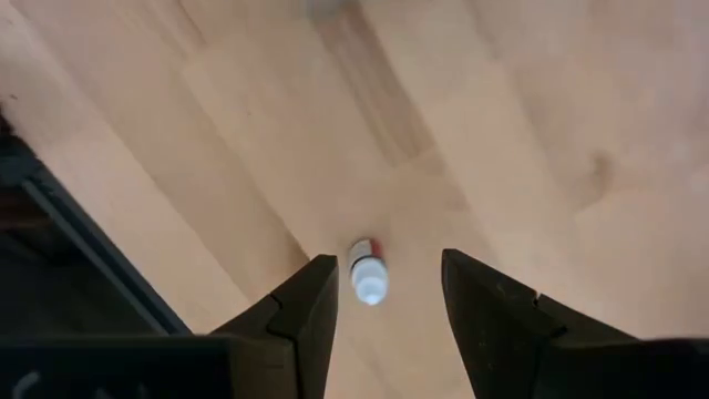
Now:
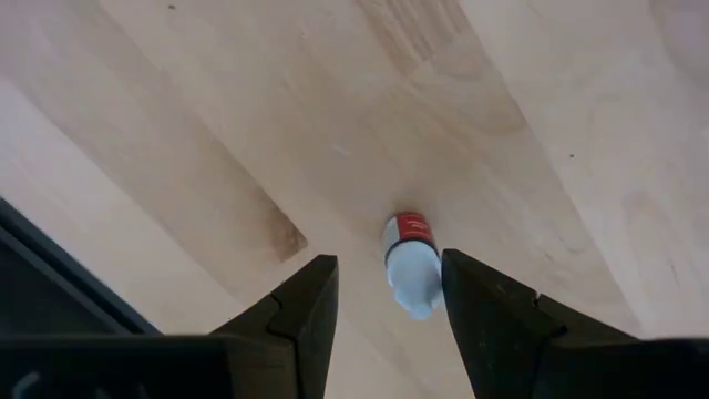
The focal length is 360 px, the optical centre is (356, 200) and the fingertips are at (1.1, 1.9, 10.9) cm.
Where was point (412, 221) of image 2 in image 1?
[374, 245]
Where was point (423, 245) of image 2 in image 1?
[379, 261]
